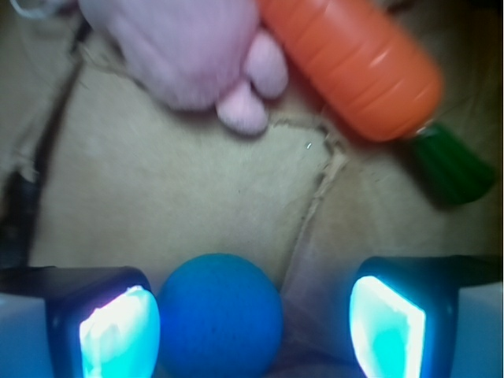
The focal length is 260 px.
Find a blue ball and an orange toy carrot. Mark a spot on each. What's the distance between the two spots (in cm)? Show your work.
Blue ball: pixel (221, 314), depth ~ 7.0 cm
Orange toy carrot: pixel (354, 62), depth ~ 6.9 cm
Offset in the image plane ~ 7.8 cm
Depth offset = 7.0 - 6.9 = 0.1 cm
Total distance = sqrt(offset in the image plane**2 + depth offset**2) = sqrt(7.8**2 + 0.1**2) = 7.8 cm
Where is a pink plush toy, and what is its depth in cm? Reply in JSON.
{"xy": [180, 46], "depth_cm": 7.0}
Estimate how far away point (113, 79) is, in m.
0.099
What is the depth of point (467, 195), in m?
0.079
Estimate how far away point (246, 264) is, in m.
0.080
